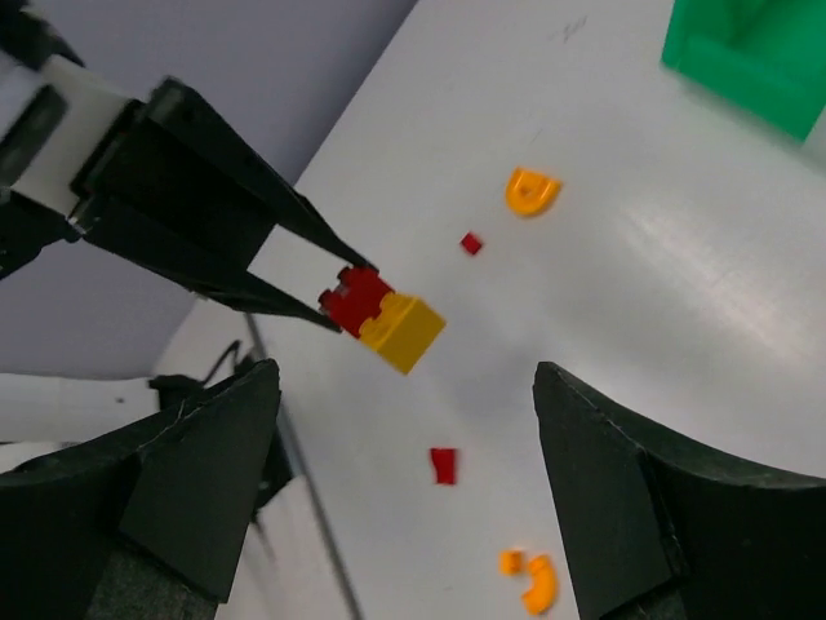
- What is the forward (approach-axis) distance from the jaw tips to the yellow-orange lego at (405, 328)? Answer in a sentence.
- For the fingertips to be even with the yellow-orange lego at (405, 328), the arm must advance 5.8 centimeters.
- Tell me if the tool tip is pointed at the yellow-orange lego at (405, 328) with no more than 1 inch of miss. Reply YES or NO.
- NO
